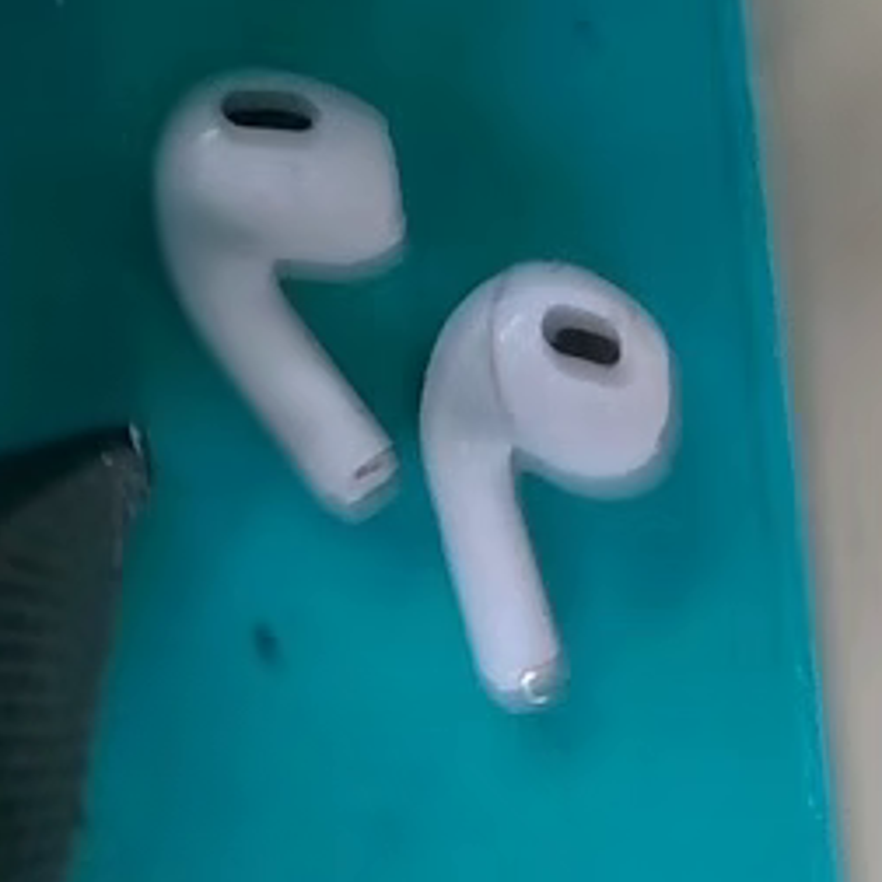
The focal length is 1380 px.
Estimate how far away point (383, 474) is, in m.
0.119
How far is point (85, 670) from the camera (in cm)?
8.8
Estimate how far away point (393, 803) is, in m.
0.119
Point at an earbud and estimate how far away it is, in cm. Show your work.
Location: (278, 173)
Edges: (280, 75), (280, 439)
Size in pixels = 439 − 75 = 364 px
Actual size ≈ 3.0 cm
Distance = focal length × actual size / size in pixels = 1380 × 3.0 / 364 = 11.4 cm
